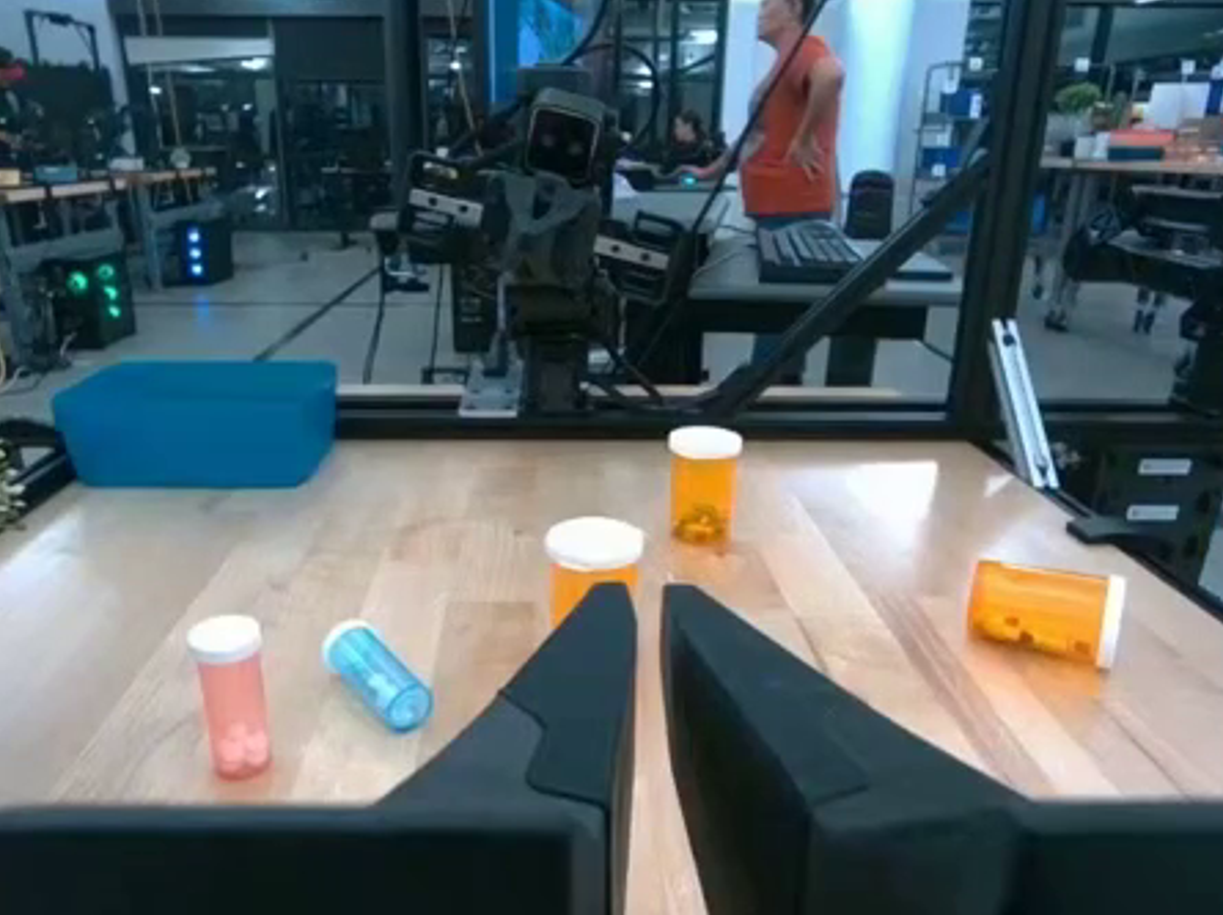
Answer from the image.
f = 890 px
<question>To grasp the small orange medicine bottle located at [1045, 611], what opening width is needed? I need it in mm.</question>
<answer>39 mm.</answer>
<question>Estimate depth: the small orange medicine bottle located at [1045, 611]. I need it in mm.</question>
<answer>439 mm.</answer>
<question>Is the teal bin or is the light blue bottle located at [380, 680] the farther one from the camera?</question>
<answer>The teal bin.</answer>
